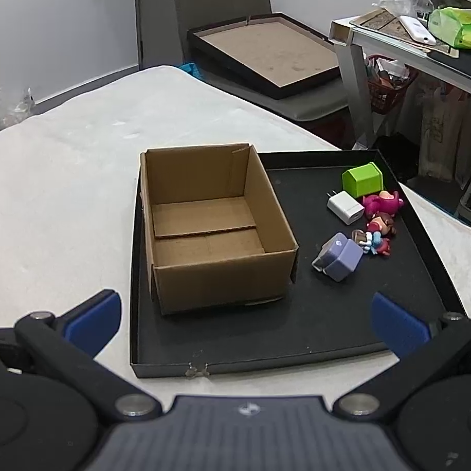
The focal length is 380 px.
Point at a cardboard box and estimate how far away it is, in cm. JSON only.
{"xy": [221, 242], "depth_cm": 50.6}
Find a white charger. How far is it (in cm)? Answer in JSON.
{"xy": [342, 203], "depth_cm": 56.4}
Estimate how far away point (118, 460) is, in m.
0.04
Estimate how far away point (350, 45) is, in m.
0.63
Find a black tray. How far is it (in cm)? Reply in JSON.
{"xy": [322, 321], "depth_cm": 43.6}
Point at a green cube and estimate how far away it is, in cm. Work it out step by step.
Pixel: (364, 180)
Edges: (342, 187), (381, 174)
Size in pixels = √((381 − 342)² + (187 − 174)²) = 41 px
Physical size ≈ 6.6 cm
Depth = focal length × physical size ÷ size in pixels = 380 × 6.6 ÷ 41 = 61.2 cm
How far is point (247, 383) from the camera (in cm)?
37.2
